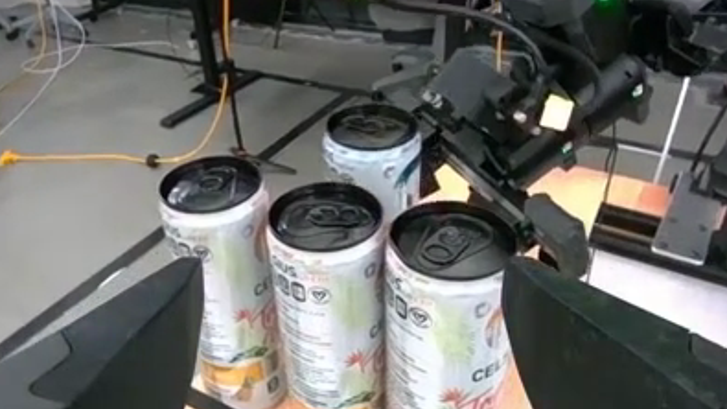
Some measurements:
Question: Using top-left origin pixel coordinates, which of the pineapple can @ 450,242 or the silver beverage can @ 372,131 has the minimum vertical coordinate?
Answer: the silver beverage can

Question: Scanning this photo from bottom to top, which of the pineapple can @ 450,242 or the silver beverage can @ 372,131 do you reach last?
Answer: the silver beverage can

